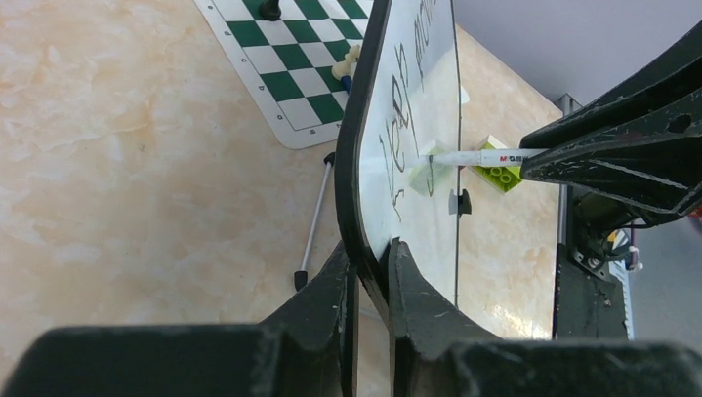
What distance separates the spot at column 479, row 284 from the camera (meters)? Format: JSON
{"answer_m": 0.441}
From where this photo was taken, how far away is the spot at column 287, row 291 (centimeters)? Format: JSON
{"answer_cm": 33.7}
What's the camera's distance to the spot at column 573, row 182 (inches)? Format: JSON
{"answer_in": 9.0}
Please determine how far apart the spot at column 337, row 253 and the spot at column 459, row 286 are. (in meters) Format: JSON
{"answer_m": 0.328}
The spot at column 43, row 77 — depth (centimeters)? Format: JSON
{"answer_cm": 33.0}
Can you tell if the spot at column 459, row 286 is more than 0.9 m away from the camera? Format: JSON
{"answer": false}
